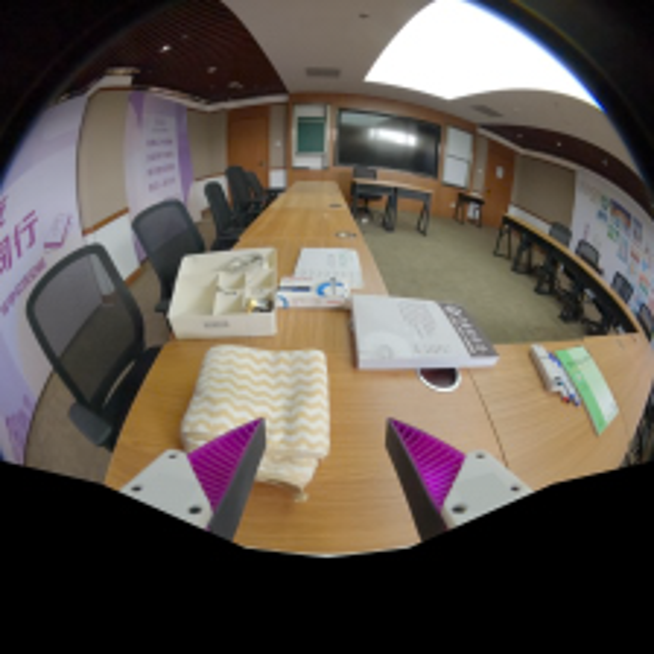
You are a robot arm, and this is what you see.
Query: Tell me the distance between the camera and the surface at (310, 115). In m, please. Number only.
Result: 3.82
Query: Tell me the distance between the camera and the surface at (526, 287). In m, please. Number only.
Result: 2.60
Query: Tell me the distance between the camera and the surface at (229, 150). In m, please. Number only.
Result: 4.20
